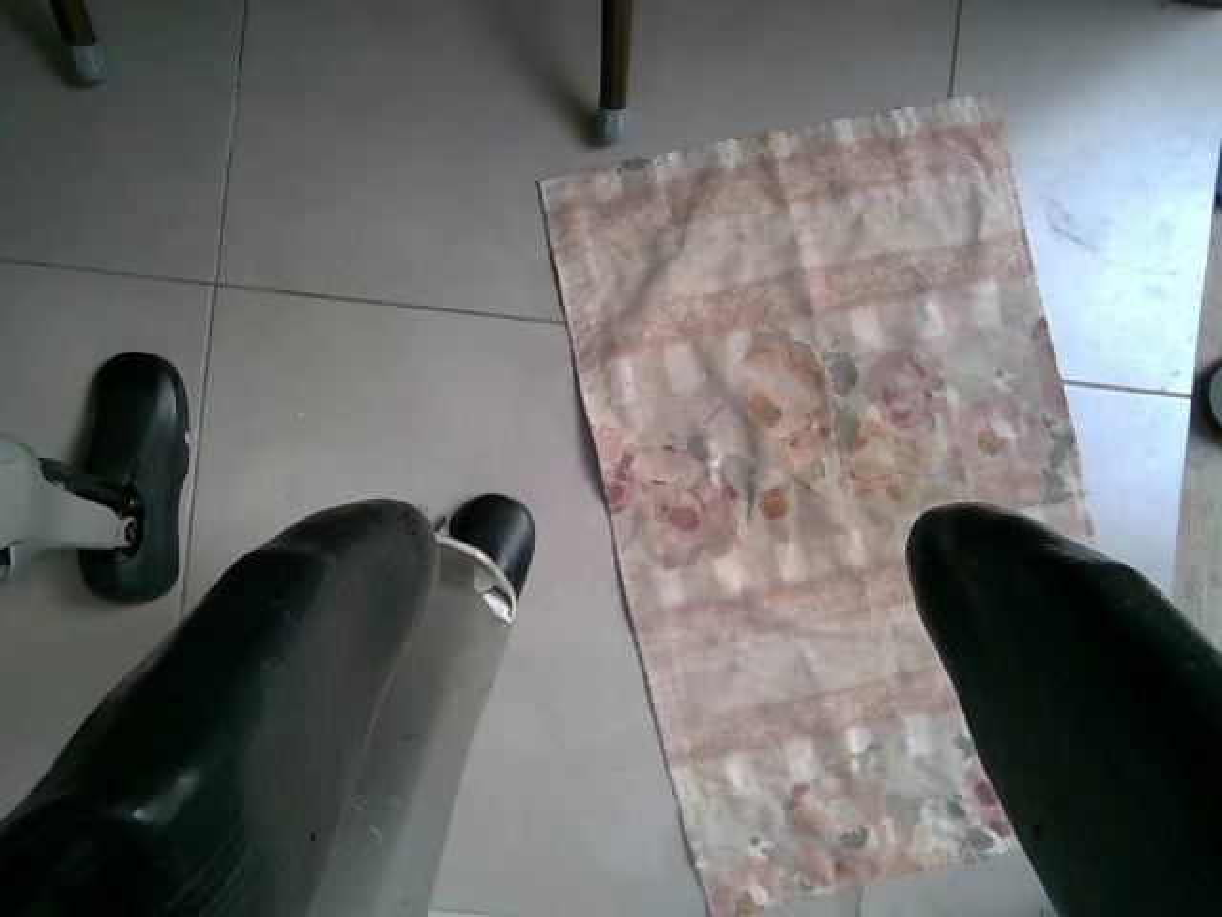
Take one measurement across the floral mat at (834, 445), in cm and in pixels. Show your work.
Real span ~ 63.2 cm
Endpoints: (767, 133), (925, 869)
Span in the image = sqrt((925 - 767)**2 + (869 - 133)**2) = 753 px
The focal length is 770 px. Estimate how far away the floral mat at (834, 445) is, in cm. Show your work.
Depth = focal length * real span / span in the image = 770 * 63.2 / 753 = 64.6 cm
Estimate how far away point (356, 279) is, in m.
0.624
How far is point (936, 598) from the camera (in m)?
0.095
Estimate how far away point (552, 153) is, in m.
0.630
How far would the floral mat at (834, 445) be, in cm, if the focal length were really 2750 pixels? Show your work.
Depth = focal length * real span / span in the image = 2750 * 63.2 / 753 = 230.8 cm
